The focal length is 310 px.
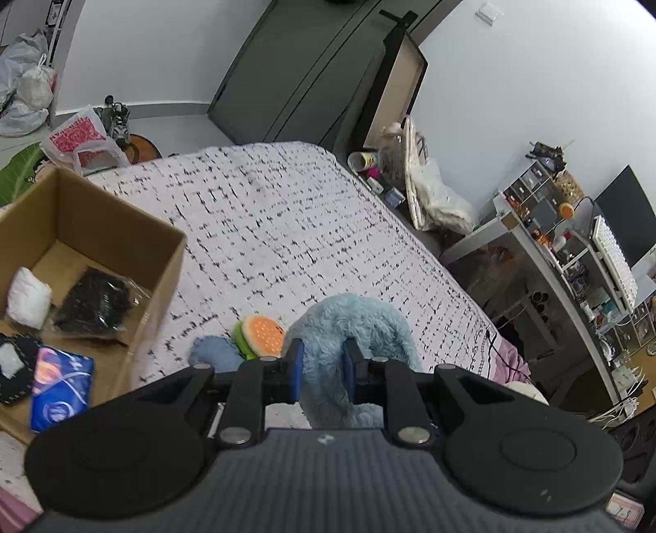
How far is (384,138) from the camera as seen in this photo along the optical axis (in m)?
0.90

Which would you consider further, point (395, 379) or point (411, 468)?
point (395, 379)

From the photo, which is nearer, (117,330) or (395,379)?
(395,379)

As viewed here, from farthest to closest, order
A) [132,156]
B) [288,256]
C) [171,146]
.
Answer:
[171,146] → [132,156] → [288,256]

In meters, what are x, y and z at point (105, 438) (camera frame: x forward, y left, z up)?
(0.048, 0.049, -0.037)

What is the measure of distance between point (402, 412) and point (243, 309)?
0.28 m

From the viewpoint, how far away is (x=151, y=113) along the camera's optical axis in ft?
3.72

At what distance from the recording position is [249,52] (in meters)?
1.22

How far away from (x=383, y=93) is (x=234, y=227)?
644mm

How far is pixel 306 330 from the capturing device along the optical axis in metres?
0.15

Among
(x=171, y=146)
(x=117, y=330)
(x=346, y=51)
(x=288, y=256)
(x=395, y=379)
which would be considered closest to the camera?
(x=395, y=379)

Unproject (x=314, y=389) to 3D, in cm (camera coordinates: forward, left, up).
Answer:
(14.0, 0.5, -5.6)

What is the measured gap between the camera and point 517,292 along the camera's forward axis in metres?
0.93

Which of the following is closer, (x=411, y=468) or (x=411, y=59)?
(x=411, y=468)

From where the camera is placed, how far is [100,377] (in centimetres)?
19.2

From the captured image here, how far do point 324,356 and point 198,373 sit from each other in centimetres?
6.7

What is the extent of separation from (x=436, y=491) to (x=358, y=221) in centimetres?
59.1

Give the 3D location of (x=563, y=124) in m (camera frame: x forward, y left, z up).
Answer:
(0.738, -0.857, 0.533)

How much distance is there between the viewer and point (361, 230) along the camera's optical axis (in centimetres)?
58.9

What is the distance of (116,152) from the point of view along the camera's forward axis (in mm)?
808

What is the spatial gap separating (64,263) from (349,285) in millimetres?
377

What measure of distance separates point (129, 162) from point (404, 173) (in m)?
0.98

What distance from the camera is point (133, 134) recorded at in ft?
3.33
